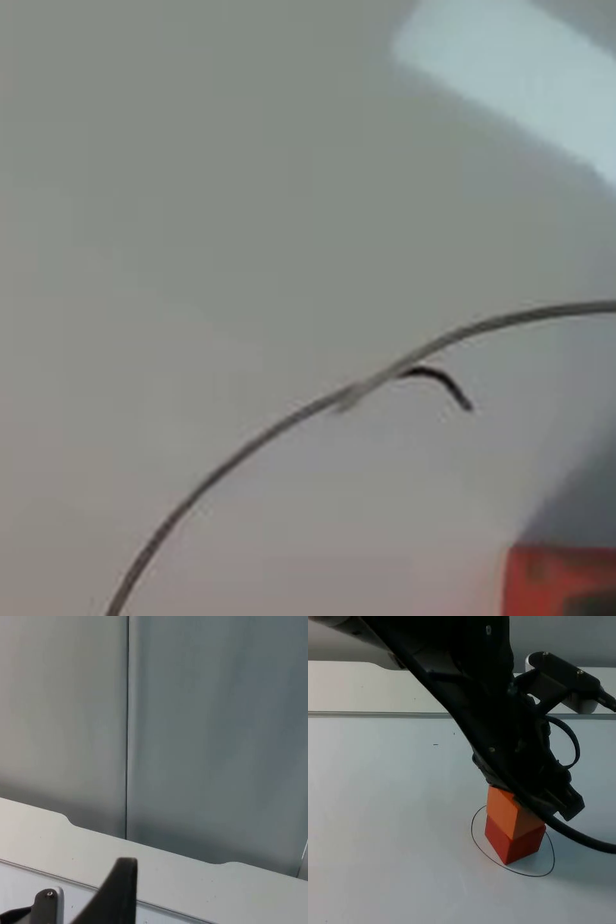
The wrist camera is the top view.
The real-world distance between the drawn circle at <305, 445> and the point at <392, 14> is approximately 1.8 inches.
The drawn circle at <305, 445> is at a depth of 7.8 inches.
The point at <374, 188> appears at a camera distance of 7.9 inches.
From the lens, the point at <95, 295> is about 7.8 inches away.
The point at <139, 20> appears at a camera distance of 7.9 inches.
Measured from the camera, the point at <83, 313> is 7.8 inches away.
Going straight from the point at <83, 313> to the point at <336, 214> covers 1.1 inches.
